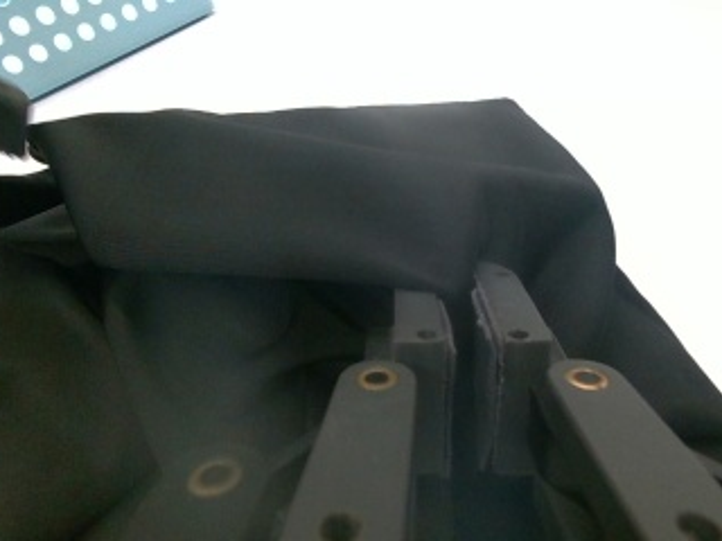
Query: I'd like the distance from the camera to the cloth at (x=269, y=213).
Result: 4.8 inches
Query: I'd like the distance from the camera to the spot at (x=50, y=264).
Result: 6.5 inches
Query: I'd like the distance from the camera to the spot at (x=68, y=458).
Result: 4.8 inches
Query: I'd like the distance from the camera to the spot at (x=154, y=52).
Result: 13.2 inches
